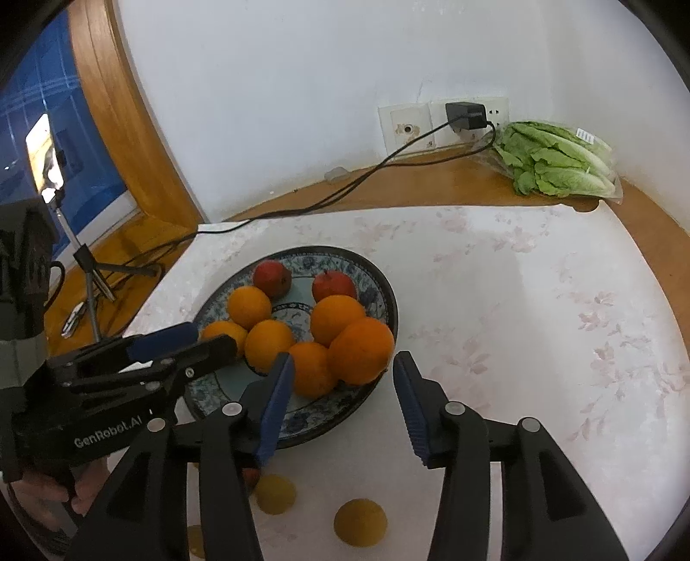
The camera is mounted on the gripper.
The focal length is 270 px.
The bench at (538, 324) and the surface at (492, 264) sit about 67 mm from each other.
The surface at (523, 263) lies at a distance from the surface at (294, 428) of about 212 mm.
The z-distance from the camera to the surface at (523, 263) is 187 mm.
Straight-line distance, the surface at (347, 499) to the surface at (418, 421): 79 mm.
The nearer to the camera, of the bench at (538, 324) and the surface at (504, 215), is the bench at (538, 324).
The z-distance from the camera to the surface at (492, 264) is 197 mm.
